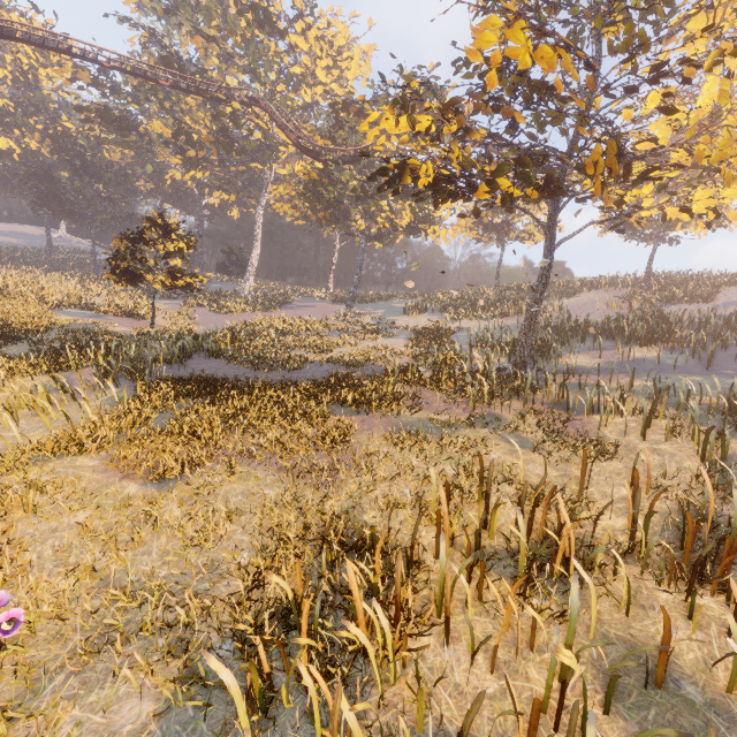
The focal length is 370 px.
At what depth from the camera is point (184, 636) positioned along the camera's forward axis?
4.63 metres

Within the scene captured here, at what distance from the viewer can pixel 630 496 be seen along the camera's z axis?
5996 millimetres

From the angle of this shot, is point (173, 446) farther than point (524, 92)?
Yes

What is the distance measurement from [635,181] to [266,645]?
460 inches

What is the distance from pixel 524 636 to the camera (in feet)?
14.4

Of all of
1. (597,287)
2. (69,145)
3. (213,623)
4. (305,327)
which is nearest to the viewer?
(213,623)

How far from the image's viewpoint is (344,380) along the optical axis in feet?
44.9

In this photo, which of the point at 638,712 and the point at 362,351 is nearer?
the point at 638,712

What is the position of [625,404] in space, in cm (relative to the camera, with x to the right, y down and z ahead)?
(758, 107, 1085)

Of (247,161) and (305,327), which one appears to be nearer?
(305,327)

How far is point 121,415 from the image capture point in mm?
10523

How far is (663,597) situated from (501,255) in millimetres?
40551

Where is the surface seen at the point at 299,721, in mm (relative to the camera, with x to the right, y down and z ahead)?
(-673, 3468, 3621)

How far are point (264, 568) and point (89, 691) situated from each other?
2104 mm

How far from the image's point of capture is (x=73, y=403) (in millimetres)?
12555

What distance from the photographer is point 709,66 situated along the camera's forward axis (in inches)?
269

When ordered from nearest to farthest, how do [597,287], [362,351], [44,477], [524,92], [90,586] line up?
1. [90,586]
2. [44,477]
3. [524,92]
4. [362,351]
5. [597,287]

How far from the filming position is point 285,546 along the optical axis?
5.98m

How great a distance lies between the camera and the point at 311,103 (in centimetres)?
4531

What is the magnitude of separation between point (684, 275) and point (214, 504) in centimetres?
4278

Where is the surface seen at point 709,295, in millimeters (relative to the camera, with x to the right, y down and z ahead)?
(23989, -5138, 25891)

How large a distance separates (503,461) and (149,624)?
680 cm

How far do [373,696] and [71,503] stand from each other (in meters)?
6.42
